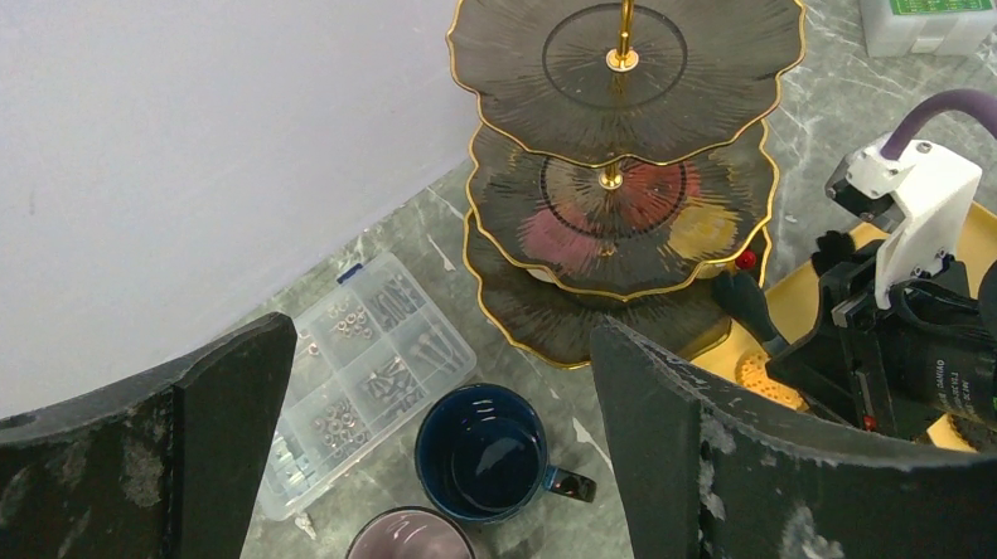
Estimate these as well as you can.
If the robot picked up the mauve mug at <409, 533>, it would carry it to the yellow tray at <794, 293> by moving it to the right in the frame.
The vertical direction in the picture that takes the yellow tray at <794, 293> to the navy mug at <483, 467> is down.
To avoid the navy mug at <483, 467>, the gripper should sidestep left.
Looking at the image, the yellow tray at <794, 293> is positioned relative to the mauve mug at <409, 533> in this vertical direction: up.
